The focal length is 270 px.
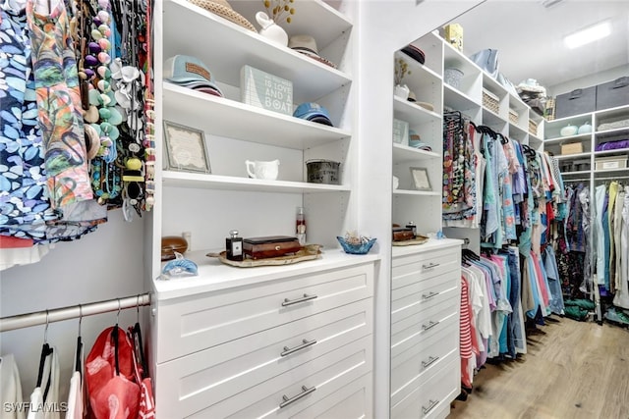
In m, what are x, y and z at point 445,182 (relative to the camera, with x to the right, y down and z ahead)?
(0.60, -0.13, 1.22)

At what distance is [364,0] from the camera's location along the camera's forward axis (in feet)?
4.60

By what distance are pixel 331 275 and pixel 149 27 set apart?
1.09 m

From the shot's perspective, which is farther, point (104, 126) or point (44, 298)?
point (44, 298)

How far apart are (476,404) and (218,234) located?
1428 mm

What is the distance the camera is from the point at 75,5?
29.3 inches

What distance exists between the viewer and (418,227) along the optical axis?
1.29 metres

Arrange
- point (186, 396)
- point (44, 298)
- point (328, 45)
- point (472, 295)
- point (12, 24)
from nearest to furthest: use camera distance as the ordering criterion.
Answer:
point (12, 24)
point (186, 396)
point (44, 298)
point (472, 295)
point (328, 45)

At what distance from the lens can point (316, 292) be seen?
107 cm

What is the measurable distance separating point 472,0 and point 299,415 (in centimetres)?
170

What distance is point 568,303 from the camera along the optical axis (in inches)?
35.7

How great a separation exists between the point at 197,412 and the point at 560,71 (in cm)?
156

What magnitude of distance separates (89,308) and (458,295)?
1446 millimetres

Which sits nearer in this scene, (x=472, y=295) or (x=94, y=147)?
(x=94, y=147)

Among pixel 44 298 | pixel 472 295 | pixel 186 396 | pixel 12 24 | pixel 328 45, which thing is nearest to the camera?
pixel 12 24

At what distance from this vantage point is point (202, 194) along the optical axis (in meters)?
1.35

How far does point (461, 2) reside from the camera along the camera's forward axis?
1024 millimetres

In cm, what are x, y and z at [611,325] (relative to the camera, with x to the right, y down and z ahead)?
(89, 35, 80)

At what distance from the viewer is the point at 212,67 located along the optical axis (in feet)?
4.25

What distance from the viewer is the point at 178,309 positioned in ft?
2.50

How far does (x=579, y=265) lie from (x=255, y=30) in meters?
1.48

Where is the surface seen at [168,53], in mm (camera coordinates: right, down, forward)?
(-642, -688, 1169)

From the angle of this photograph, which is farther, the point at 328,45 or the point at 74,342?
the point at 328,45
